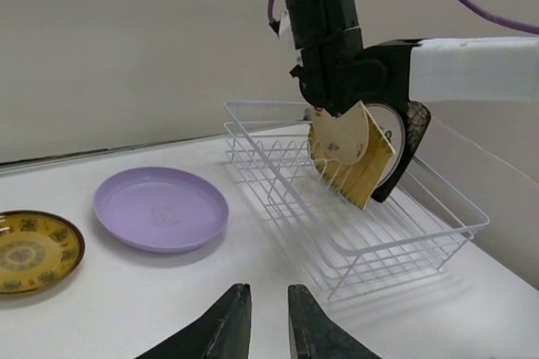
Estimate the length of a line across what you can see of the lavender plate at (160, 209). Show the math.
Actual size ≈ 19.6 cm
Opposite edges: (95, 210), (228, 210)
Size in the image = 228 − 95 = 133 px
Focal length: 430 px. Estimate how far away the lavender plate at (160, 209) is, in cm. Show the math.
Depth = focal length × actual size / size in the image = 430 × 19.6 / 133 = 63.4 cm
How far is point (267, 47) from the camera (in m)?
0.888
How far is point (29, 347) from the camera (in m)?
0.453
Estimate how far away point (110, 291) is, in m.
0.534
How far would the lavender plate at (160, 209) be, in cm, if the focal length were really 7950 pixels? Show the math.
Depth = focal length × actual size / size in the image = 7950 × 19.6 / 133 = 1171.6 cm
